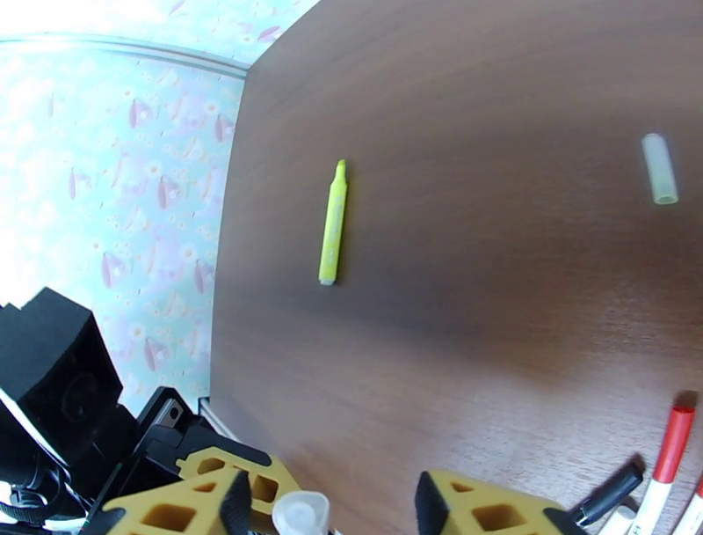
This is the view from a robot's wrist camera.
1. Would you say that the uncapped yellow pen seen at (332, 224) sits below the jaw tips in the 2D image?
No.
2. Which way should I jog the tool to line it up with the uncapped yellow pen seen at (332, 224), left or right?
To grasp the uncapped yellow pen seen at (332, 224), the jaws have to slide left.
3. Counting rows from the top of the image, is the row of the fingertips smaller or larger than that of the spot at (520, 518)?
The row number is smaller for the fingertips.
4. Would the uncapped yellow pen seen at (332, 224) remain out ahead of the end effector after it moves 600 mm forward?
No
